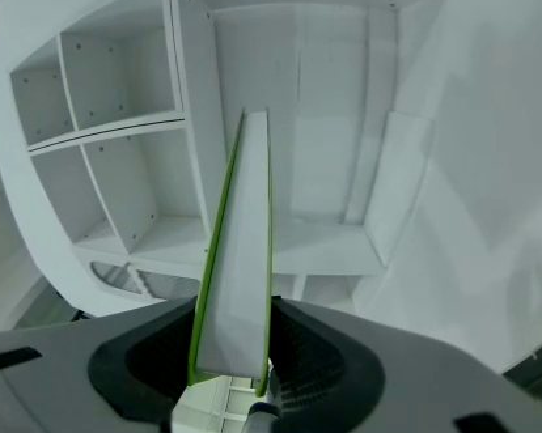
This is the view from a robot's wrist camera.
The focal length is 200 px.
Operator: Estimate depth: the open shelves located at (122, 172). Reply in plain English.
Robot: The camera is separated from the open shelves located at (122, 172) by 502 mm.
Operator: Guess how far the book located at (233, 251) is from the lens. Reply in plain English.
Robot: The image puts the book located at (233, 251) at a depth of 108 mm.
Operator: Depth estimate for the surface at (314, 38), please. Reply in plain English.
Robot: In camera coordinates, the surface at (314, 38) has a depth of 411 mm.
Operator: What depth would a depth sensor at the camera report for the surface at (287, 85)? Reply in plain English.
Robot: The depth of the surface at (287, 85) is 488 mm.
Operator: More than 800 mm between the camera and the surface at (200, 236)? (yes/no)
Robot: no
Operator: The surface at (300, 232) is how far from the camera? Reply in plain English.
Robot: Measured from the camera, the surface at (300, 232) is 685 mm away.
